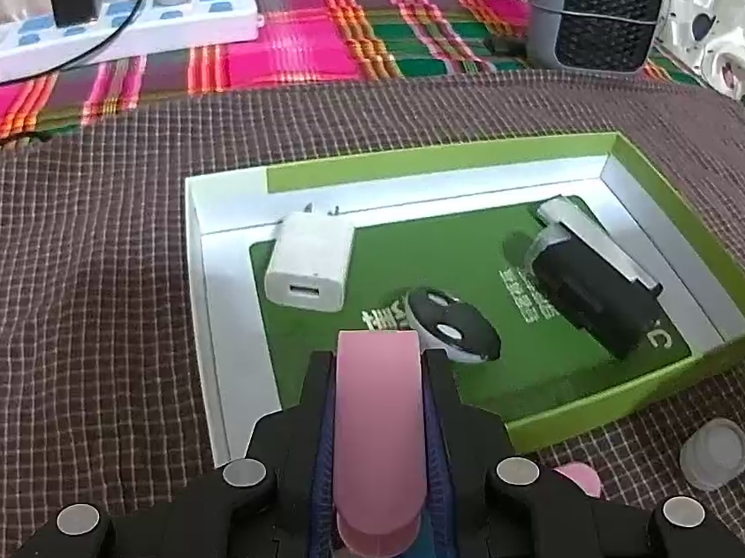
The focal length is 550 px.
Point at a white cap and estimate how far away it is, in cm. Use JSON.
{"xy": [715, 453], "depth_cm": 17.0}
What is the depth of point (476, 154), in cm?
27.4
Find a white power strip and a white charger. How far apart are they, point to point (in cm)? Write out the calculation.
White power strip: at (175, 26), depth ≈ 39.1 cm
White charger: at (310, 261), depth ≈ 22.2 cm
Difference across the image ≈ 21.7 cm
Depth difference = 39.1 − 22.2 = 16.9 cm
Straight-line distance = √(difference across the image² + depth difference²) = √(21.7² + 16.9²) = 27.5 cm
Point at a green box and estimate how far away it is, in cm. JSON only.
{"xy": [610, 401], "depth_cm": 17.3}
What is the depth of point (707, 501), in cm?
17.2
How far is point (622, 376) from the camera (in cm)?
21.3
